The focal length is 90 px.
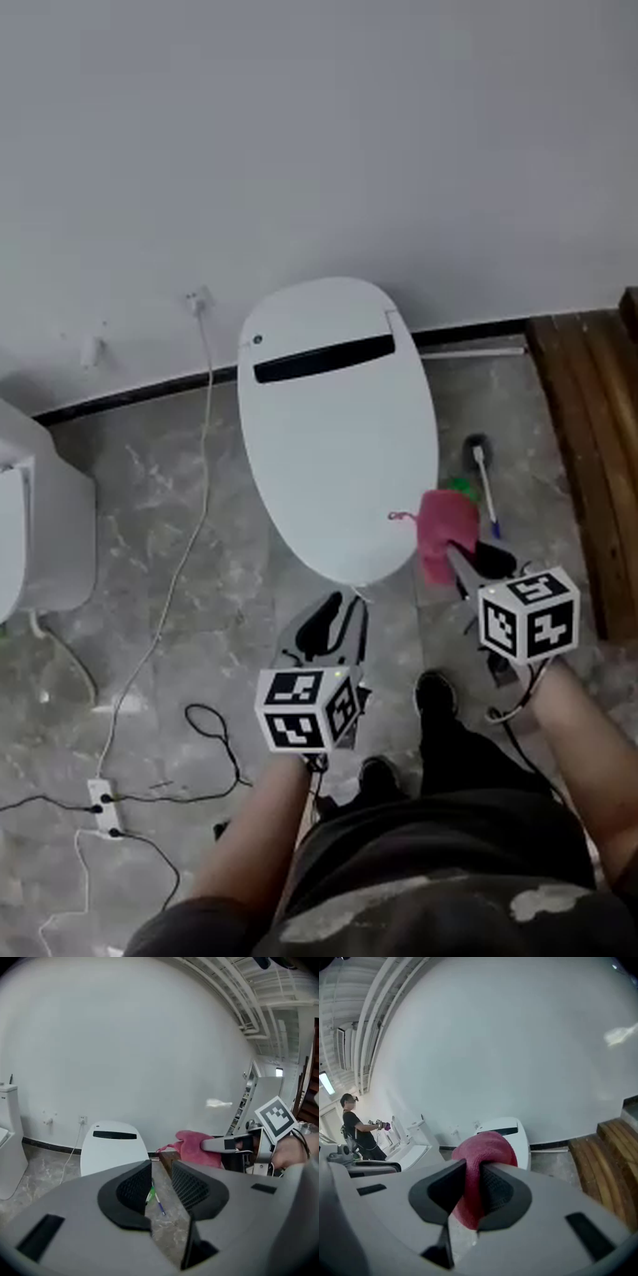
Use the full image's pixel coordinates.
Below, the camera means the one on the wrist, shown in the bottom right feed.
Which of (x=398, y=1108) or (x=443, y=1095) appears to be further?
(x=398, y=1108)

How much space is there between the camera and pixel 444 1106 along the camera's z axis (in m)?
1.096

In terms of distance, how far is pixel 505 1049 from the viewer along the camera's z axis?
621 mm

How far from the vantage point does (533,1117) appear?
0.786 metres

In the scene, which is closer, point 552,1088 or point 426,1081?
point 552,1088

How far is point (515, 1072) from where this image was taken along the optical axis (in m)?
0.679

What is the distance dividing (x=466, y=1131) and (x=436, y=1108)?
0.511 m

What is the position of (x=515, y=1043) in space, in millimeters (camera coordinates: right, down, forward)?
(285, -539, 576)

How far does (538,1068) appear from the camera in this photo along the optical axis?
60.3cm

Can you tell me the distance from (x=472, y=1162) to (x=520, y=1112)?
81.8 centimetres

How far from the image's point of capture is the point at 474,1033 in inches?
24.74

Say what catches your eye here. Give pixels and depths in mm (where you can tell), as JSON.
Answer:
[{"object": "cloth", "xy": [480, 1157], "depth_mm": 94}, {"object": "person", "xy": [355, 1128]}, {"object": "lid", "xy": [505, 1132], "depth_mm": 603}]

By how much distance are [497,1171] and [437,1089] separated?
1.142 meters

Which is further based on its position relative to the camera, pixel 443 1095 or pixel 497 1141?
pixel 443 1095

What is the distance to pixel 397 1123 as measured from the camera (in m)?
1.225

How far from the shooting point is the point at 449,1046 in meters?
0.745

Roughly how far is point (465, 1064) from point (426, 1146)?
3.289 ft

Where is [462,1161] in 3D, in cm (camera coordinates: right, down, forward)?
(-1.7, 4.8, 9.4)
